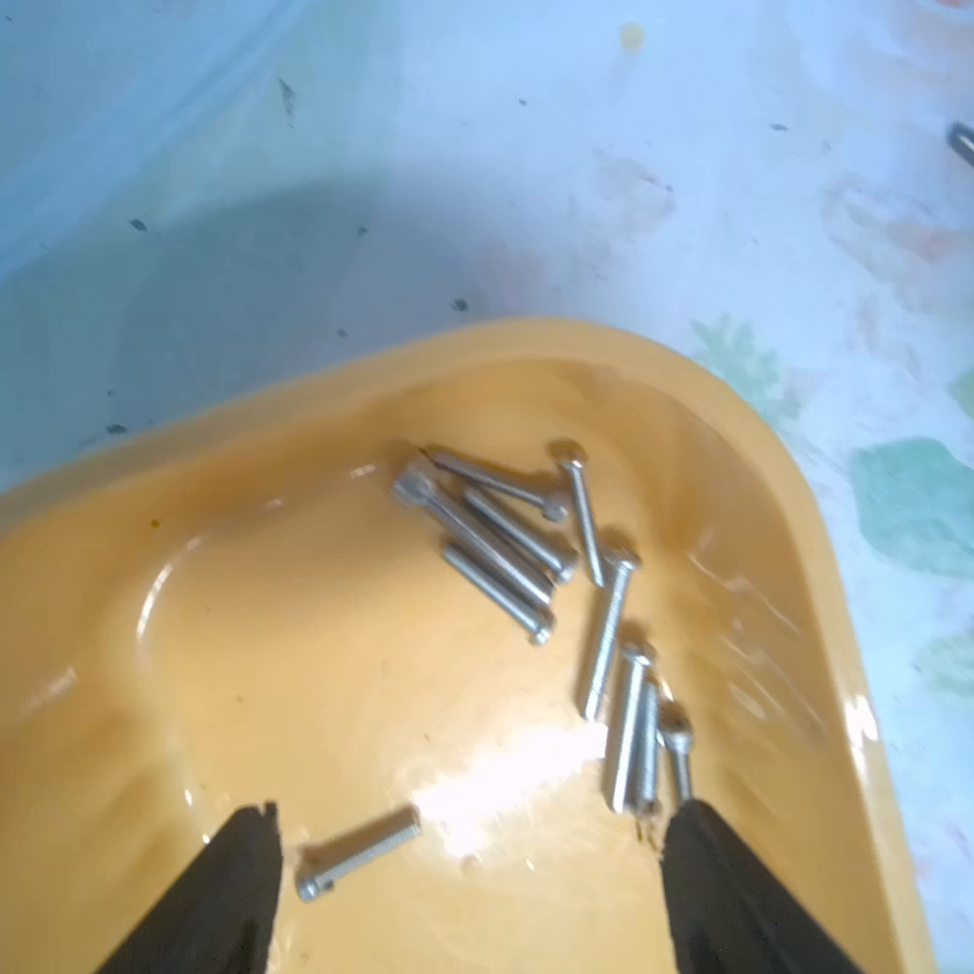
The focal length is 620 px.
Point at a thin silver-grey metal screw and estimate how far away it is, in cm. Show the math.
Pixel: (394, 830)
Edges: (296, 884), (419, 816)
Size in the image = sqrt((419 - 296)^2 + (884 - 816)^2) = 141 px
Actual size ≈ 3.7 cm
Depth = focal length * actual size / size in the image = 620 * 3.7 / 141 = 16.3 cm
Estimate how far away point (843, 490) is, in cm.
15.9
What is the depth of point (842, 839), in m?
0.110
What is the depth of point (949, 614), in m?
0.164
